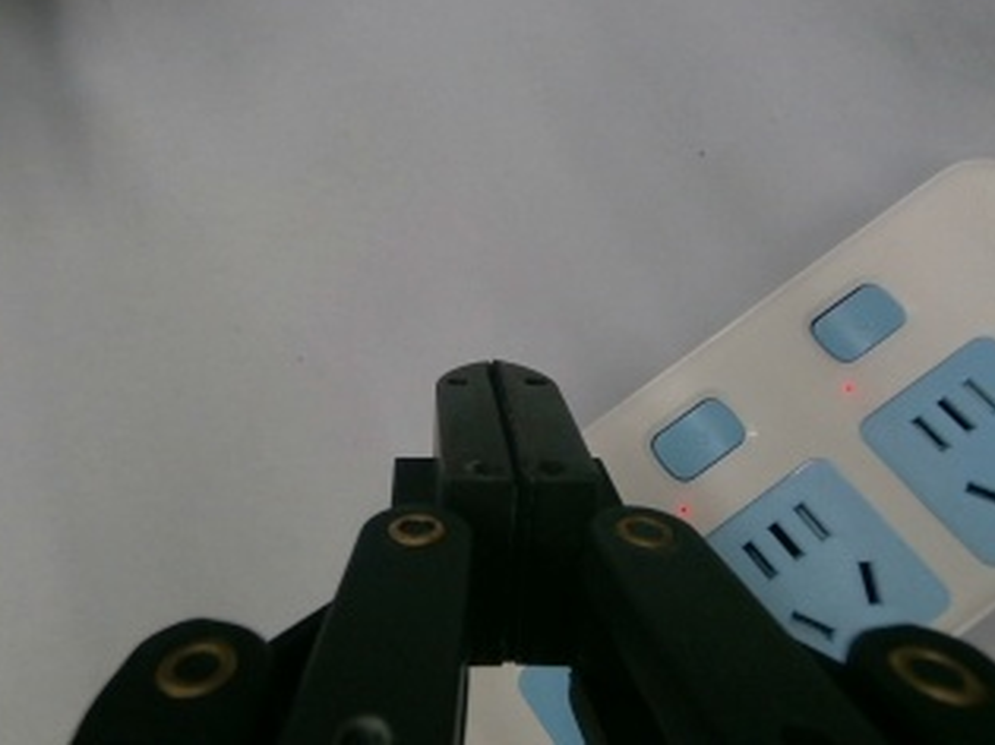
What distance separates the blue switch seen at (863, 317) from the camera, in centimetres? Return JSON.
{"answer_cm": 14.3}
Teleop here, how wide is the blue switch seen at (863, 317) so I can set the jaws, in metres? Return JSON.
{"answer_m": 0.011}
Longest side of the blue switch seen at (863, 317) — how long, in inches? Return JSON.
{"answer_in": 0.7}
